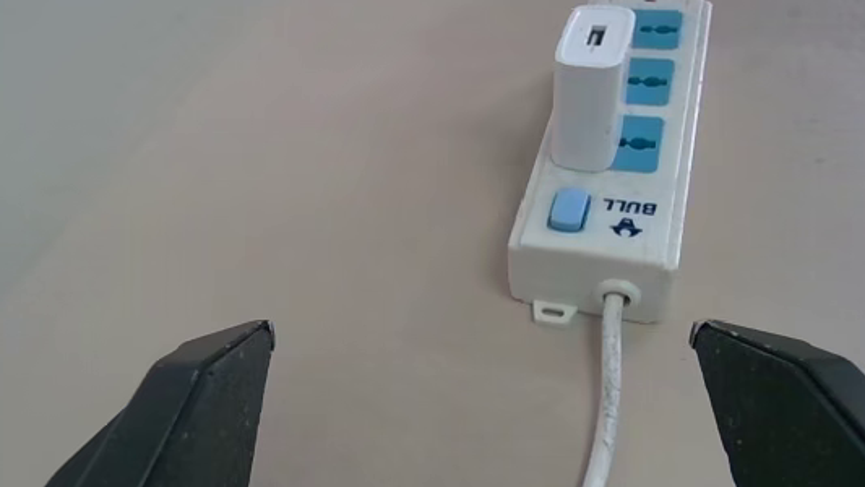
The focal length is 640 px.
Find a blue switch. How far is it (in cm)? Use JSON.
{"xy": [568, 213], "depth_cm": 22.4}
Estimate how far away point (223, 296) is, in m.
0.281
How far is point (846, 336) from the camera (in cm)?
22.9
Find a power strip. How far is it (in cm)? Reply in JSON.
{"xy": [593, 234], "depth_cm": 22.2}
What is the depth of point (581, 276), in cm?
22.9
